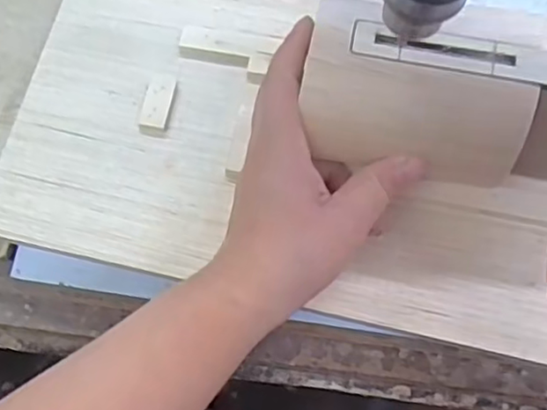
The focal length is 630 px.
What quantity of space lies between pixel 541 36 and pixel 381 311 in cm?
14.8

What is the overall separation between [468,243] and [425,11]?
0.134 metres

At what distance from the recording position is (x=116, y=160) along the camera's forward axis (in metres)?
0.358

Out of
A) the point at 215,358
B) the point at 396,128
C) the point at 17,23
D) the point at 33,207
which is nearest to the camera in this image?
the point at 215,358

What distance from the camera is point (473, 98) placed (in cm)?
29.6

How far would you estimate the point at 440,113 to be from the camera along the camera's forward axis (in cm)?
30.1

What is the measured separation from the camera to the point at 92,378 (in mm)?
252

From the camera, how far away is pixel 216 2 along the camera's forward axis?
40.4cm

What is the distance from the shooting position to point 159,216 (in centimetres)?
34.6

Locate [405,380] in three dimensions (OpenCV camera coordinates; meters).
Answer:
(0.075, 0.102, 0.375)

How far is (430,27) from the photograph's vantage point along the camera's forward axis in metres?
0.275

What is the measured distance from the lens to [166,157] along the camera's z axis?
0.359 m

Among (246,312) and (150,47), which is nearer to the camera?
(246,312)

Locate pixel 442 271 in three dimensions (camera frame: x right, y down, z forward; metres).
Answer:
(0.087, 0.035, 0.345)

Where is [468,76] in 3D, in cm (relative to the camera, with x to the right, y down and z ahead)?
(8.4, -5.6, 29.4)

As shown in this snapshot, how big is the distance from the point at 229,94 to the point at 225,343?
16.4 cm

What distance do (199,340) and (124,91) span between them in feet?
0.590

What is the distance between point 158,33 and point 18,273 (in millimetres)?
170

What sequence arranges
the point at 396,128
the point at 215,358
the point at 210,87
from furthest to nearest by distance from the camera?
the point at 210,87
the point at 396,128
the point at 215,358

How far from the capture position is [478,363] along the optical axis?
37.7 cm

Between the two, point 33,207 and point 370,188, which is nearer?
point 370,188

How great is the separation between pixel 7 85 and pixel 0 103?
0.044 ft

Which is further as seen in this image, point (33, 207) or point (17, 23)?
point (17, 23)
